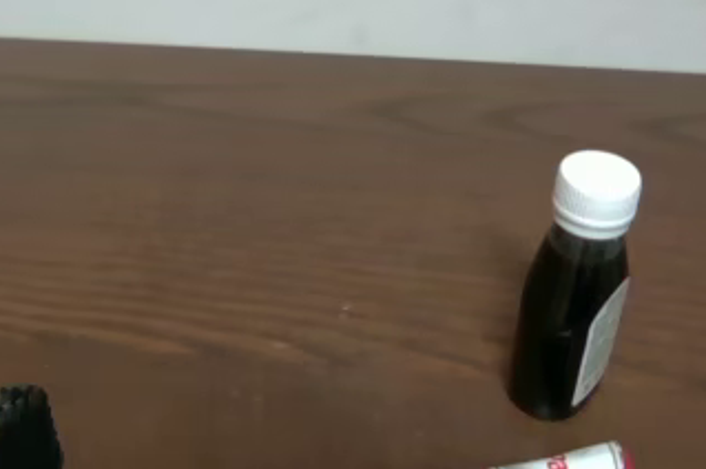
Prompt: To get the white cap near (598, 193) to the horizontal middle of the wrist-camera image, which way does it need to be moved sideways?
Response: left

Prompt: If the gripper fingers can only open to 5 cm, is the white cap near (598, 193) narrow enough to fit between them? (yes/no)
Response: yes

